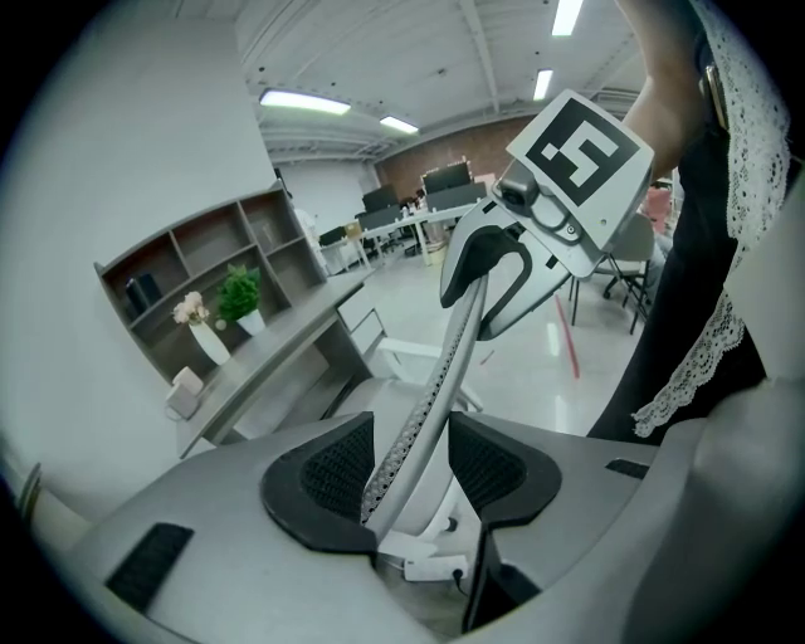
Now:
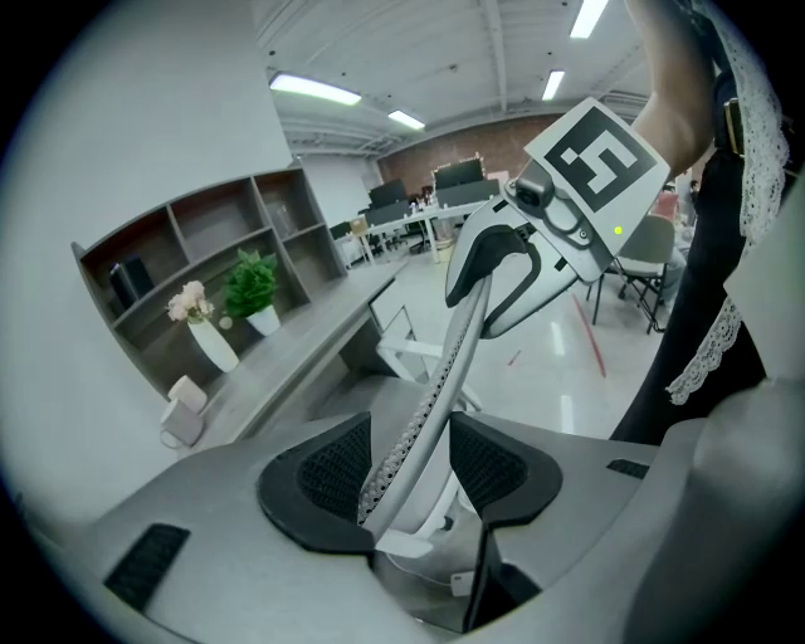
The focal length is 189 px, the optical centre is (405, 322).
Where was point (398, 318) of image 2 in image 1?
[367, 320]
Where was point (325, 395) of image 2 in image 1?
[308, 389]
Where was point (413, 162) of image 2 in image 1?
[408, 166]
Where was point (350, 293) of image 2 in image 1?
[325, 298]
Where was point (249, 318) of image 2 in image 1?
[239, 321]
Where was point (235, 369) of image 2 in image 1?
[227, 362]
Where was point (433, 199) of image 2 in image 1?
[423, 203]
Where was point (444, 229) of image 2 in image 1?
[435, 232]
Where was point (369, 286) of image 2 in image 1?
[339, 291]
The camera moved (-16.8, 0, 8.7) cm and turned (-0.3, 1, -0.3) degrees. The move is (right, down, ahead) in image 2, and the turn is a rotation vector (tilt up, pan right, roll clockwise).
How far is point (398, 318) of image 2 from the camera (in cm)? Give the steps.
Match in image 1: (367, 320)
Lens distortion: small
With the camera's turn undone = (367, 320) rotated by (0.3, -1, 0.3) degrees = (364, 319)
Parallax in x = 364 − 398 = -34 px
Pixels from centre = 364 − 405 = -41 px
Depth = (focal length × move right − pixels from centre × move ahead) ÷ parallax = (189 × (-16.8) − (-41) × 8.7) ÷ (-34) = (-3175.2 − (-356.7)) ÷ (-34) = -2818.5 ÷ (-34) = 82.9 cm
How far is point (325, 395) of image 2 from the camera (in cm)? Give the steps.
Match in image 1: (308, 389)
Lens distortion: too large to triangulate
Depth by eye ≈ 89.7 cm
